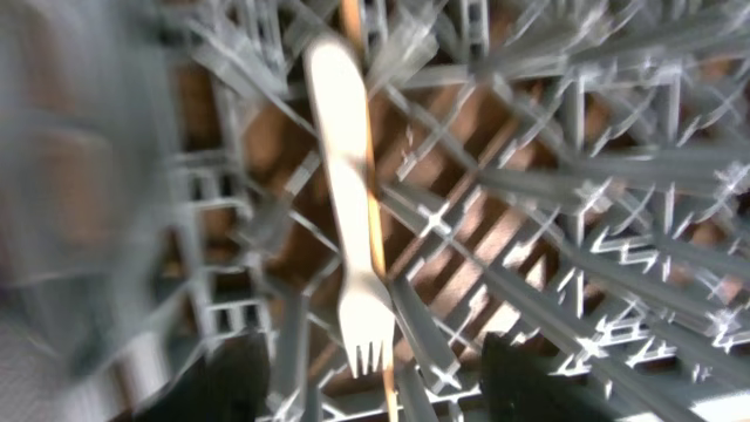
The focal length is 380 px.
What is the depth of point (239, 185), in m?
0.181
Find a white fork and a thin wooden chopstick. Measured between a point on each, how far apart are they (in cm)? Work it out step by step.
White fork: pixel (348, 186), depth: about 17.1 cm
Thin wooden chopstick: pixel (375, 252), depth: about 18.2 cm
Difference in the image plane: about 3.3 cm
Depth difference = 18.2 - 17.1 = 1.1 cm
Distance = sqrt(difference in the image plane^2 + depth difference^2) = sqrt(3.3^2 + 1.1^2) = 3.5 cm
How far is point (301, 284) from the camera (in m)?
0.206
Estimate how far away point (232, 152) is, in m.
0.178
